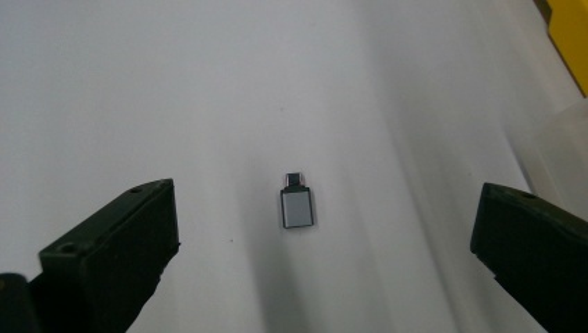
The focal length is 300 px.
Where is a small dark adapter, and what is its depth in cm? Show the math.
Pixel: (294, 194)
Opposite edges: (293, 174), (299, 227)
Size in pixels = √((299 − 293)² + (227 − 174)²) = 53 px
Real size ≈ 2.6 cm
Depth = focal length × real size / size in pixels = 300 × 2.6 / 53 = 14.7 cm
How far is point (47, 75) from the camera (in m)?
0.17
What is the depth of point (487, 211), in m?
0.08
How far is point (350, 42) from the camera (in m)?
0.18
